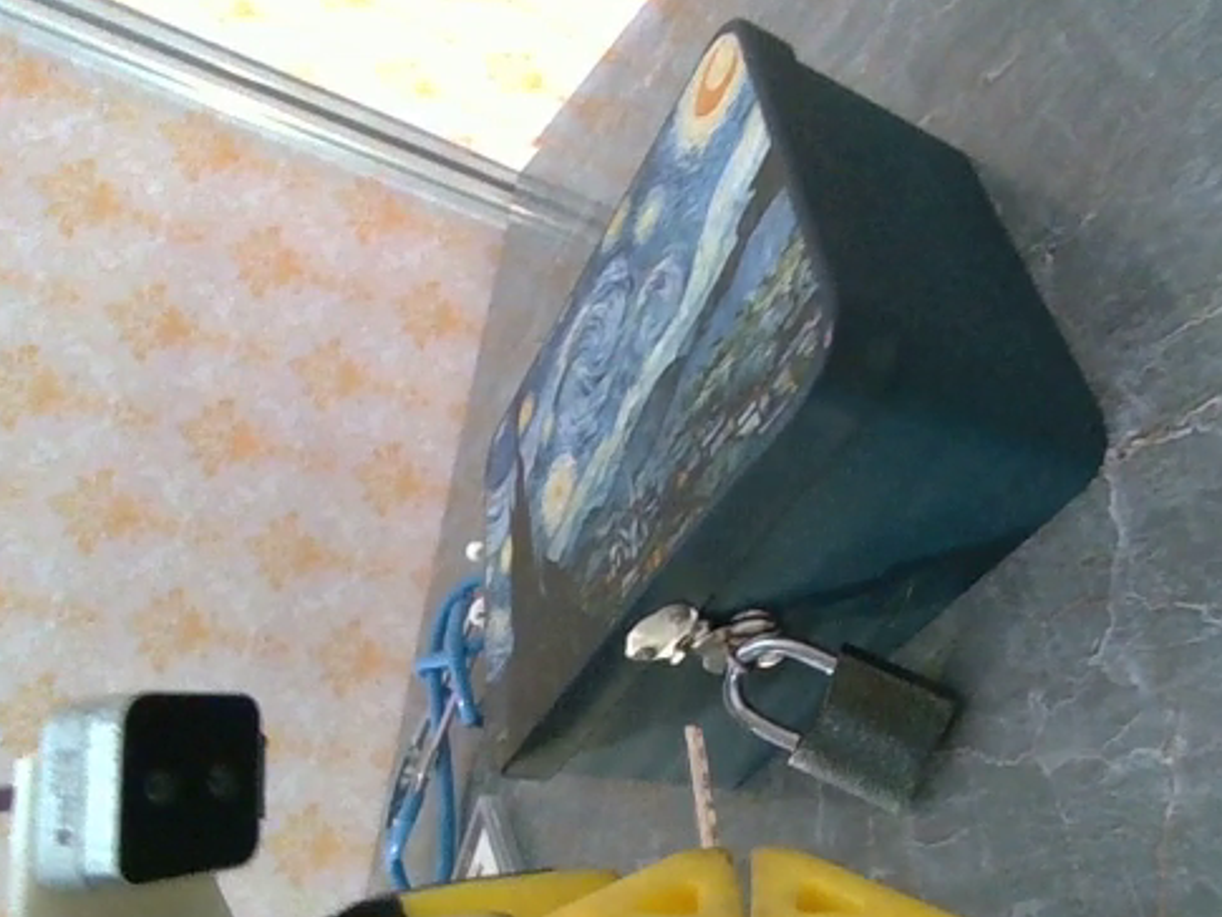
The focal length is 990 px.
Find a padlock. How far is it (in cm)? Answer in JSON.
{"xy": [880, 724], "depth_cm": 22.1}
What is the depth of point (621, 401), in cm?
24.1
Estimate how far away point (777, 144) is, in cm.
20.1
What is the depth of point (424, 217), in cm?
81.2
